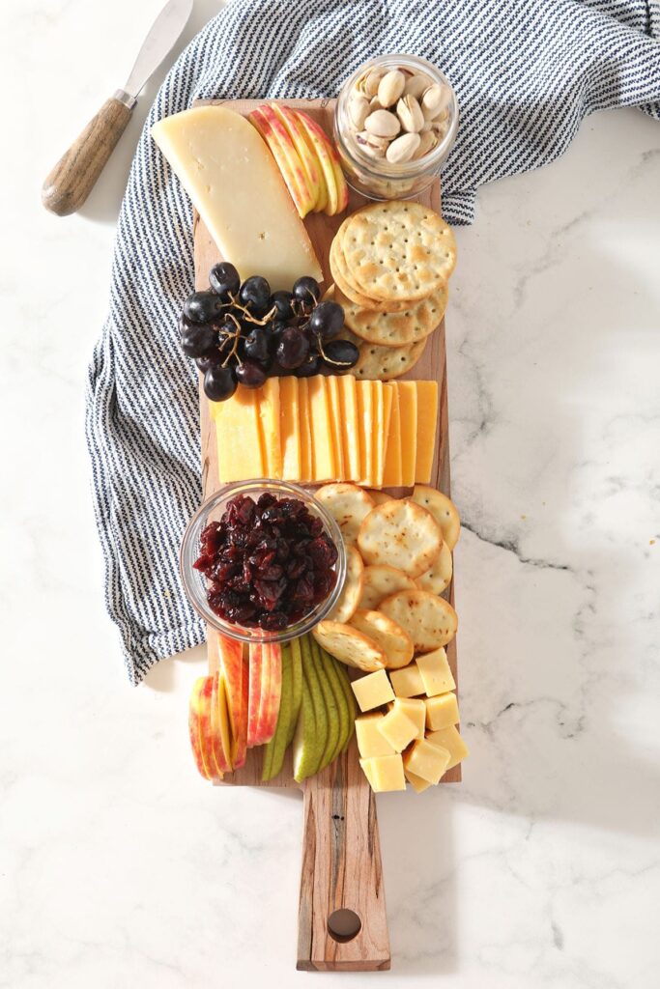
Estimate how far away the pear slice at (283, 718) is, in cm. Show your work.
Edge pixels: (290, 649), (267, 782)
Real size ≈ 7.9 cm
Size in pixels = √((290 - 267)² + (782 - 649)²) = 135 px
Focal length ≈ 1480 px
Depth = focal length · real size / size in pixels = 1480 · 7.9 / 135 = 86.6 cm
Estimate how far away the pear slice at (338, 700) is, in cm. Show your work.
Edge pixels: (320, 649), (323, 770)
Real size ≈ 7.1 cm
Size in pixels = √((323 - 320)² + (770 - 649)²) = 121 px
Depth = focal length · real size / size in pixels = 1480 · 7.1 / 121 = 86.8 cm
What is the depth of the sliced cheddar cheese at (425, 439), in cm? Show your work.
Edge pixels: (427, 381), (425, 484)
Real size ≈ 6.2 cm
Size in pixels = √((427 - 425)² + (484 - 381)²) = 103 px
Depth = focal length · real size / size in pixels = 1480 · 6.2 / 103 = 89.1 cm
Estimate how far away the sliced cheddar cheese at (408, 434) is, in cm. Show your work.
Edge pixels: (407, 381), (412, 486)
Real size ≈ 6.2 cm
Size in pixels = √((412 - 407)² + (486 - 381)²) = 105 px
Depth = focal length · real size / size in pixels = 1480 · 6.2 / 105 = 87.4 cm
